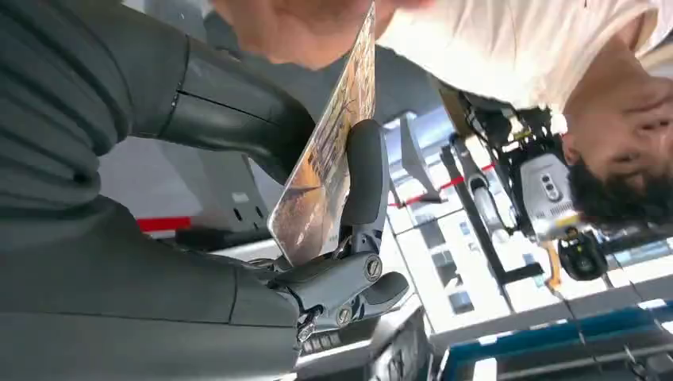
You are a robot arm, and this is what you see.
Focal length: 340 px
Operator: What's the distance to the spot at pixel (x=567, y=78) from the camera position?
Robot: About 0.632 meters.
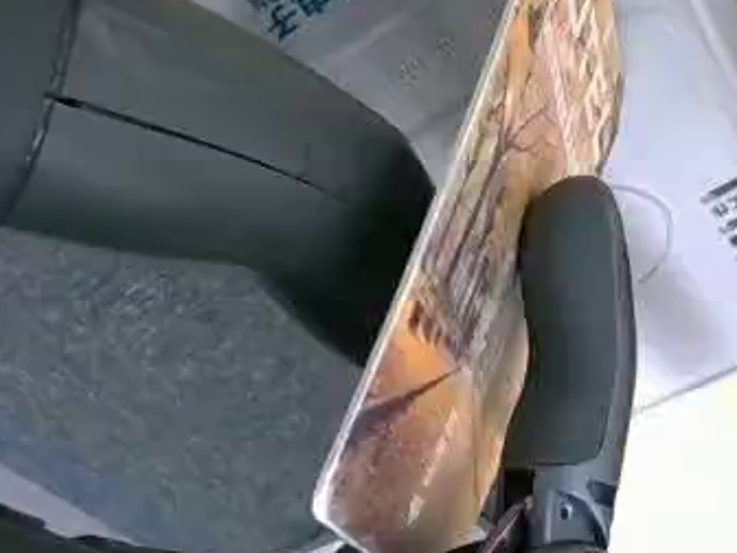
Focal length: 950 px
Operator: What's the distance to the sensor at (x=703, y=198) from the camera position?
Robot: About 0.165 meters.
